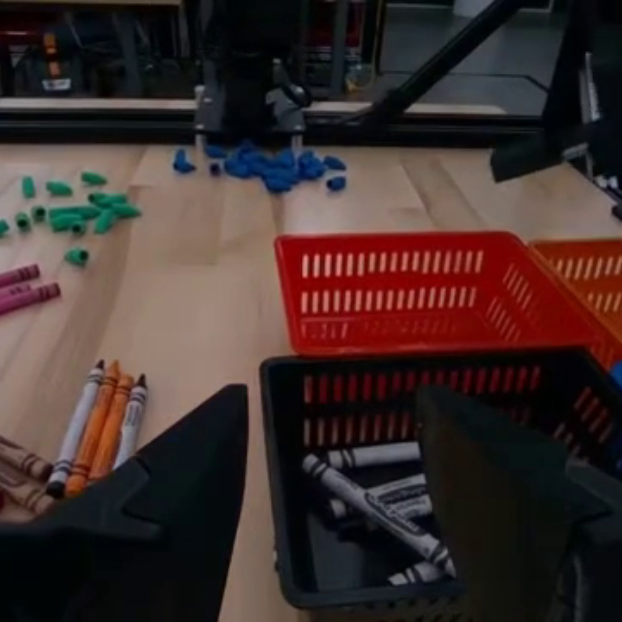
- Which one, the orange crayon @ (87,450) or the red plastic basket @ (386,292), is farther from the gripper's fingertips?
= red plastic basket
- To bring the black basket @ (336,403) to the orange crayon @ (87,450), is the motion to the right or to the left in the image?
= left
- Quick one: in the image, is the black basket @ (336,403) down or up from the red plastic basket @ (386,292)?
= down
